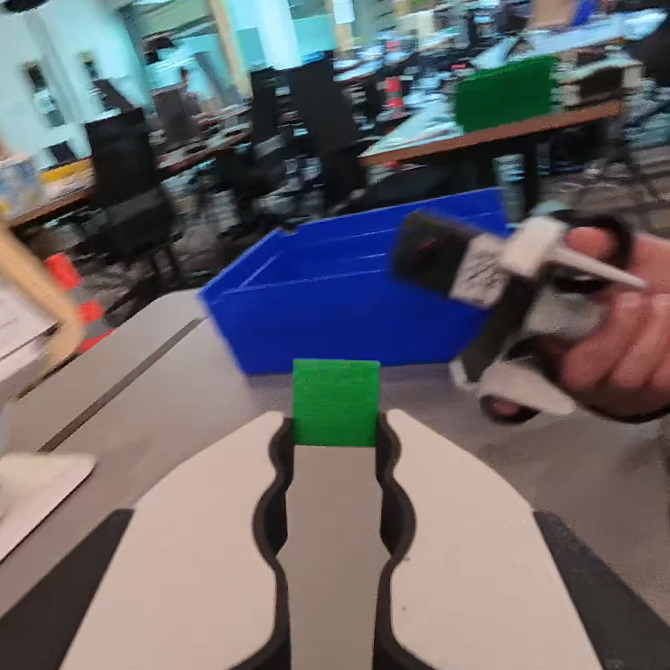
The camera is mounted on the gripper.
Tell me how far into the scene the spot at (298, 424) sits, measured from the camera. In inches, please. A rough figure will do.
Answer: 5
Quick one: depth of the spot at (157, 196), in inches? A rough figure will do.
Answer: 131
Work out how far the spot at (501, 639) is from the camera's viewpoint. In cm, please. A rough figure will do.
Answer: 6
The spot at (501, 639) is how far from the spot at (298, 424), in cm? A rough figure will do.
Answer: 7
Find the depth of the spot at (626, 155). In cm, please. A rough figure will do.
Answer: 274
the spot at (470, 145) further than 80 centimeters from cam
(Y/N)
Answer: Y
